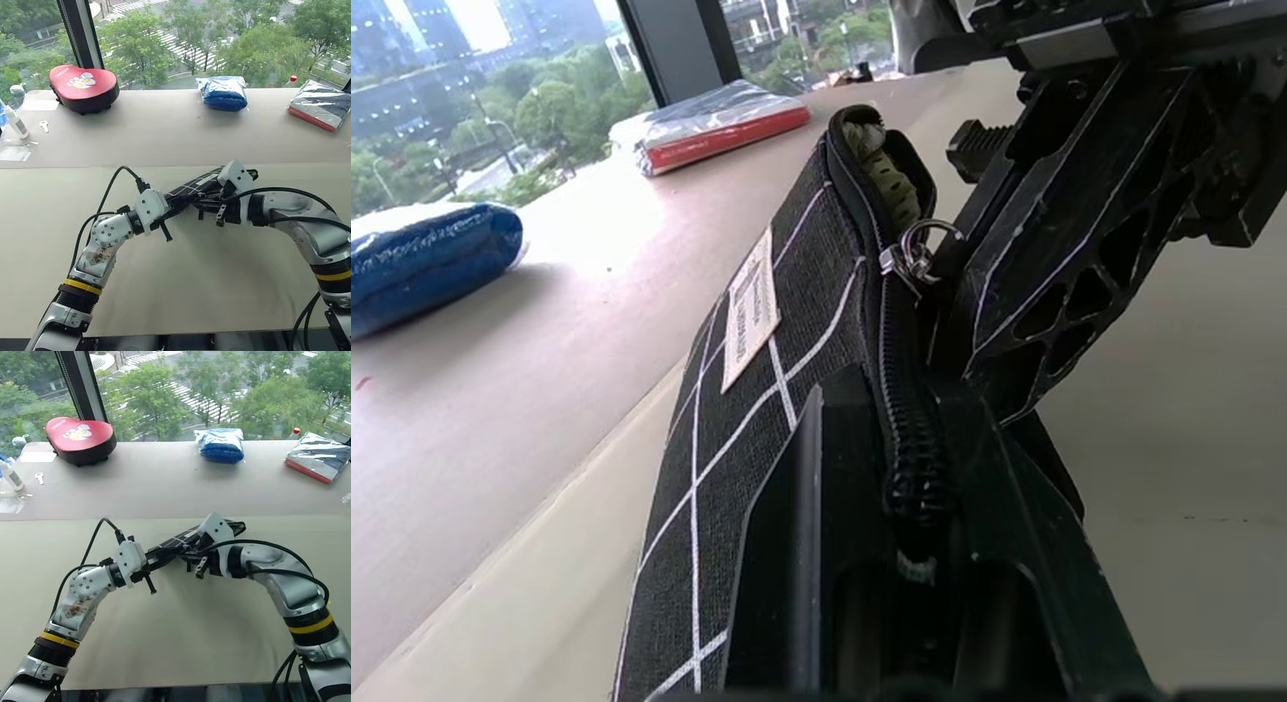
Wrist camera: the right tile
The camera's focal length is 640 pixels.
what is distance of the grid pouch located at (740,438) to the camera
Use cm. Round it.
The camera is 14 centimetres from the grid pouch located at (740,438).
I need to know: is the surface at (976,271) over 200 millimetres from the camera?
no
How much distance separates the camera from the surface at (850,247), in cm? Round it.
Depth: 13 centimetres.
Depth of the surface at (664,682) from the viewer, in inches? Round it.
It's 5 inches away.
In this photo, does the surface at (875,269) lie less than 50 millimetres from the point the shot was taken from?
no
